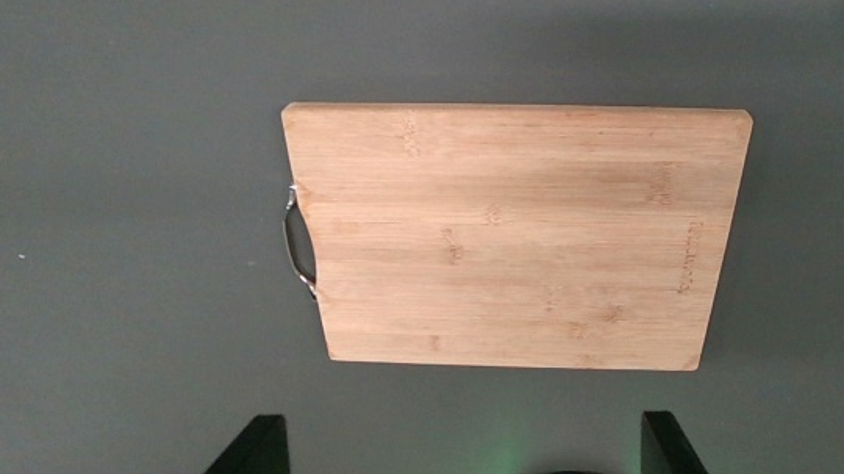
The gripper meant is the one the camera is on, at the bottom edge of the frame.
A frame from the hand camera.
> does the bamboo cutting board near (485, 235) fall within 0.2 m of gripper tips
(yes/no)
no
